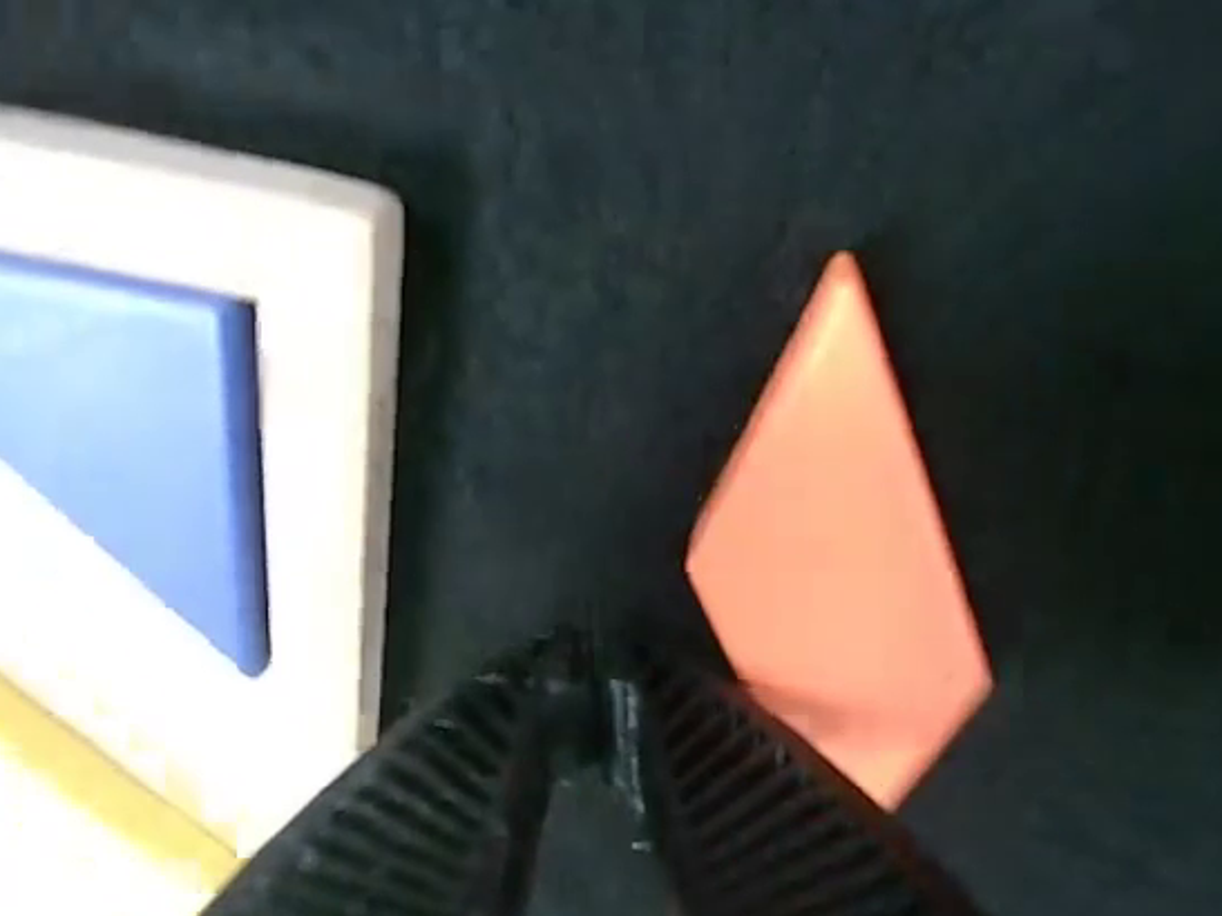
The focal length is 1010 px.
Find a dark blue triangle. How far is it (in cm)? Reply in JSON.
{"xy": [112, 385], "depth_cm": 9.7}
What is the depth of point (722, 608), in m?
0.116
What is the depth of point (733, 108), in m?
0.089
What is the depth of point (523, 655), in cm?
11.8
